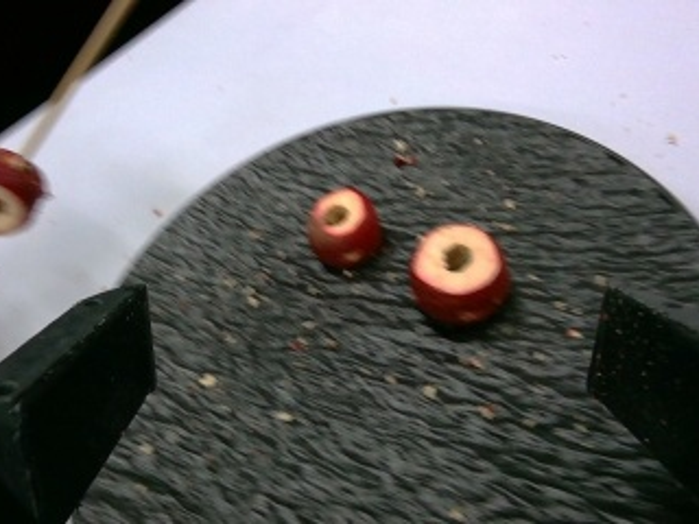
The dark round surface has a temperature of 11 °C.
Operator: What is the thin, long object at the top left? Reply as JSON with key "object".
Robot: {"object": "wooden stick"}
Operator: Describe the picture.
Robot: Two red, round pieces with pale tops and holes sit on a dark, textured round surface scattered with crumbs, with a similar red piece near a wooden stick at the left and black gripper jaws at the sides.
Operator: Between the surface at <527, 280> and the surface at <291, 191>, how much farther out is the latter? Report lengths in centimetres. Digits only.
Robot: 5.7
Operator: Estimate depth: the surface at <108, 378>. Report lengths in centimetres. Digits only.
Robot: 7.4
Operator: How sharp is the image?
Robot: Somewhat blurry
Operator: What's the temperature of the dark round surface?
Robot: The dark round surface is at 11 °C.
Operator: What's the depth of the plate at pixel <523, 437> in this frame? Report lengths in centimetres. Digits only.
Robot: 12.8
